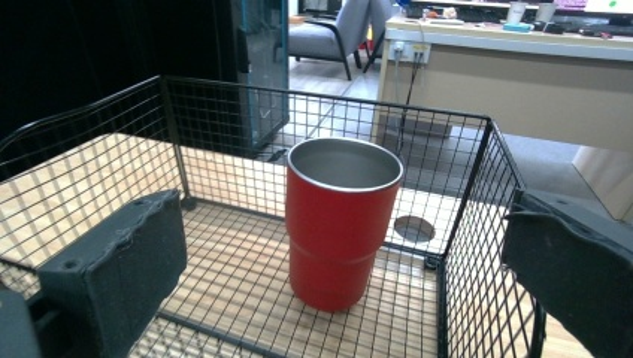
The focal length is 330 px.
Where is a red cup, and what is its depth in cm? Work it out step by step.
Position in the image: (345, 172)
Edges: (306, 304), (352, 138)
Size in pixels = sqrt((352 - 306)^2 + (304 - 138)^2) = 172 px
Actual size ≈ 14.9 cm
Distance = focal length * actual size / size in pixels = 330 * 14.9 / 172 = 28.6 cm
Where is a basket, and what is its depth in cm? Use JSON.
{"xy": [172, 134], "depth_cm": 37.3}
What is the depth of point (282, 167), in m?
0.504
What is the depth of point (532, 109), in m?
1.378
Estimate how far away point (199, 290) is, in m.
0.306
